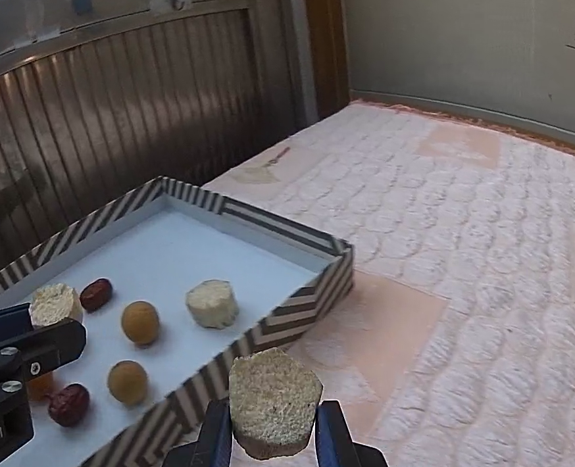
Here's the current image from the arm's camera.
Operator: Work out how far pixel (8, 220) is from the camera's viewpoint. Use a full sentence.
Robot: As far as I can tell, pixel (8, 220) is 38.5 centimeters from the camera.
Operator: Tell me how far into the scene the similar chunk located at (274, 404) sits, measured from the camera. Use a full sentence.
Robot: The depth at the similar chunk located at (274, 404) is 11.0 centimeters.
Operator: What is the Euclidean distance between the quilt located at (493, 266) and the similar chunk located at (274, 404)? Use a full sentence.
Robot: The segment joining the quilt located at (493, 266) and the similar chunk located at (274, 404) has a length of 23.7 centimeters.
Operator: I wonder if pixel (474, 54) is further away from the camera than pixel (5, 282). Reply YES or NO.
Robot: YES
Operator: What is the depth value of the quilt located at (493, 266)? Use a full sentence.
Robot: From where the picture was taken, the quilt located at (493, 266) is about 28.1 centimeters away.
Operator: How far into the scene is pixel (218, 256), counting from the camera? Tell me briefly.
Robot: From the lens, pixel (218, 256) is about 31.8 centimeters away.
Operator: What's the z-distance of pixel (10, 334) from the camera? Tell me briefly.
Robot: Pixel (10, 334) sits 15.1 centimeters from the camera.
